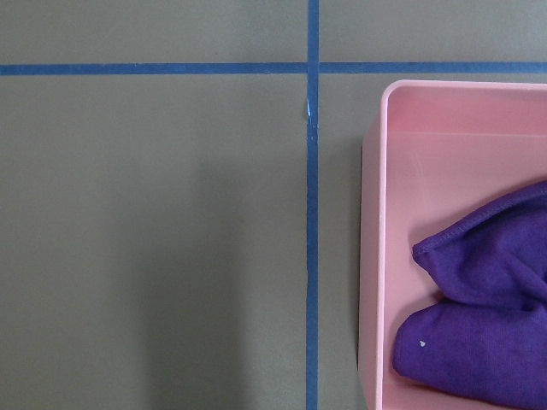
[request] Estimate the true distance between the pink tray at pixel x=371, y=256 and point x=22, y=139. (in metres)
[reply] 0.322 m
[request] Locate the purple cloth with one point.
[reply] x=479, y=325
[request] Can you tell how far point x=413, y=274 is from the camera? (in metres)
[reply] 0.348 m.
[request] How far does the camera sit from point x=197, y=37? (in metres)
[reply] About 0.359 m from the camera.
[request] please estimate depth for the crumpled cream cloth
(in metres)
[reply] There isn't a crumpled cream cloth in this view.
